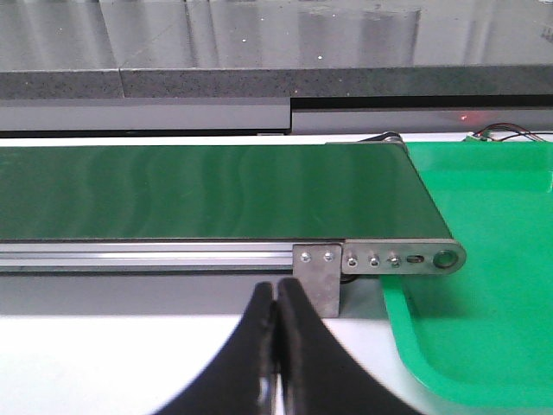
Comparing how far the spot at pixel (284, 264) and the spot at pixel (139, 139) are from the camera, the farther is the spot at pixel (139, 139).
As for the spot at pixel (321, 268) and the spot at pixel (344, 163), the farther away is the spot at pixel (344, 163).
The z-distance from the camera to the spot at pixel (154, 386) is 10.7 inches.
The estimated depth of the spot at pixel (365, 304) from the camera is 12.9 inches.
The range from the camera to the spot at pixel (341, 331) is 12.1 inches.
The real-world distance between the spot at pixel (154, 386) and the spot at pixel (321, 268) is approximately 5.2 inches.
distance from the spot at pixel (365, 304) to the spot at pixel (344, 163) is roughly 4.8 inches
